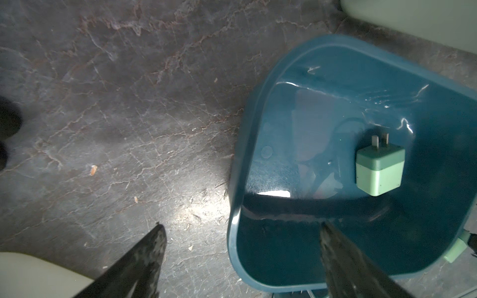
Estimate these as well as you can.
### Judging by the camera image, is 'the gripper is not to the right of the pale green plug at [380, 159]' true or false?
True.

### Swiping the pale green plug toward the gripper: right or left, from the camera's view?
Left.

### From the middle of the image, which direction, left or right, should a sideways sweep go so that it meets the dark teal plastic tray at [340, 92] on its way to the border?
Right.

